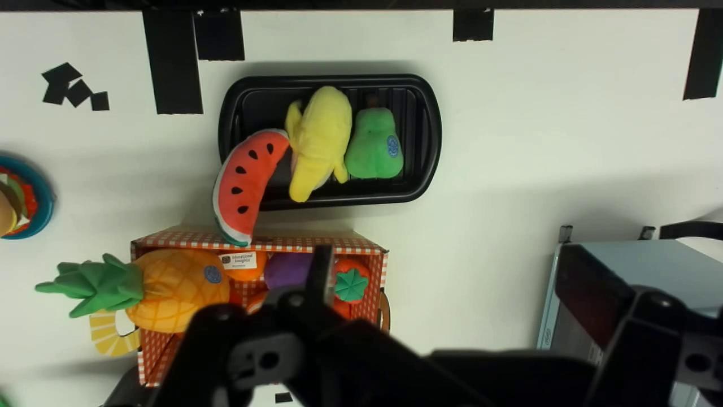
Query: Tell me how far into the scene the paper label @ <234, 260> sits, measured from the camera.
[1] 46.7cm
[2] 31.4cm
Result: 1
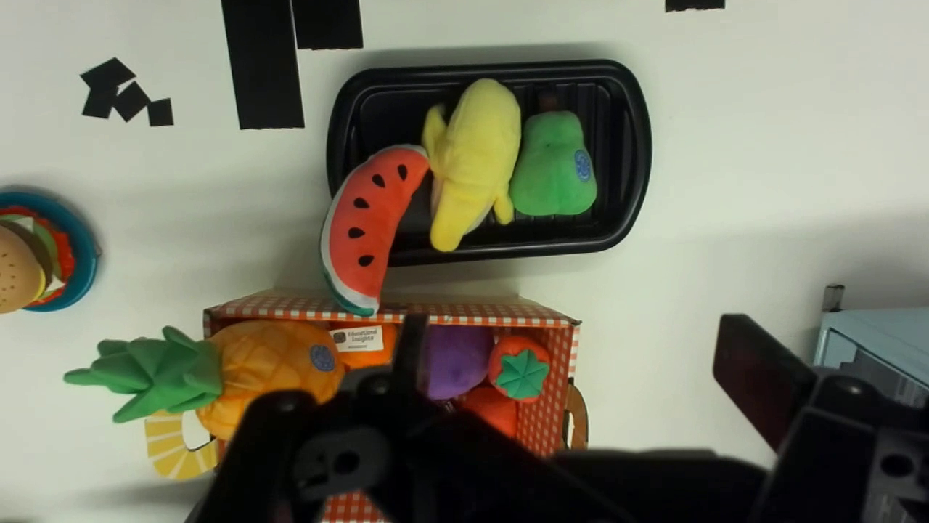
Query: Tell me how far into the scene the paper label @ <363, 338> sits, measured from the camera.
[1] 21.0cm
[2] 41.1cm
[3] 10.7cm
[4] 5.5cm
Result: 2
